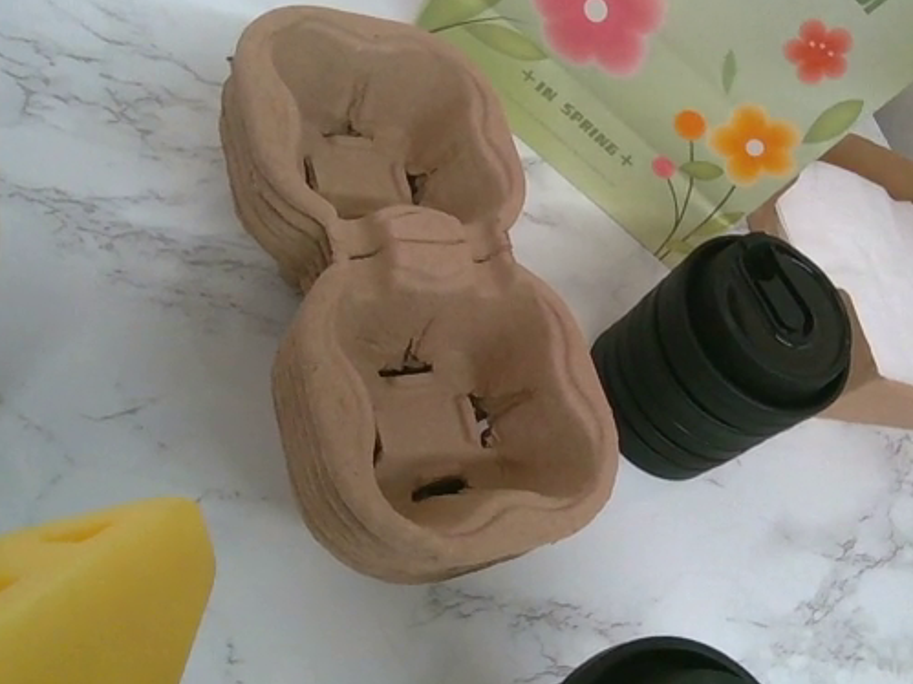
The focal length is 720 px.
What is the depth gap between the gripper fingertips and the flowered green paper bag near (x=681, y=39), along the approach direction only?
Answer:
29.3 cm
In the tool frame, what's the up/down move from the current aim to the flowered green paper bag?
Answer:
Up by 2.1 cm
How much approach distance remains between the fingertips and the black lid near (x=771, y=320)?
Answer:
19.0 cm
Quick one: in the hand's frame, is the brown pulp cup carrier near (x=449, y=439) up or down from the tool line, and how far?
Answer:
Down by 9.7 cm
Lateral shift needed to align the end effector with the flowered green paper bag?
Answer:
Right by 5.0 cm
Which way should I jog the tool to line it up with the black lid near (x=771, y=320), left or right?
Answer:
Right
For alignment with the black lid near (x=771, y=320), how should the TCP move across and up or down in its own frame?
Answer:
Right by 8.2 cm, down by 7.4 cm
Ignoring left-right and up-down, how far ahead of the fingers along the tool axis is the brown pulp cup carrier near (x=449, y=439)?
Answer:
13.9 cm
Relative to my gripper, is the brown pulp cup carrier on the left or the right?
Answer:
Left
